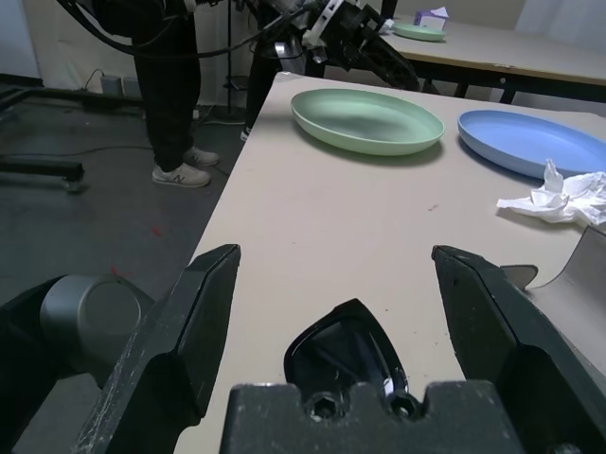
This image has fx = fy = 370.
Guess how far the point at (557, 27) is from the lens. In centimetres, please. Roughly is fine. Say it as you would aloud.
Two hundred twenty centimetres

Determine the distance from the point at (344, 370) to the point at (112, 130). In centimetres, please. Roughly is fine. Say it as you would aloud.
Two hundred thirteen centimetres

What is the distance between the point at (557, 27) and the point at (546, 146), measured point to point (centimetres)? Roughly is fine. Say it as you would aloud.
Two hundred thirty-three centimetres

Say the depth of the point at (344, 370). In centimetres, please. Roughly is fine. Say it as you would aloud.
Seventeen centimetres

Find the distance between the point at (218, 186) and the camera. In centimetres, please. Roughly is fine. Say it as you would aloud.
One hundred sixty-six centimetres

Which has the larger depth value, the point at (546, 146) or the point at (118, 270)?
The point at (118, 270)

From the camera's viewpoint, is the point at (112, 130) closer in than the point at (325, 365)? Return a boolean.
False

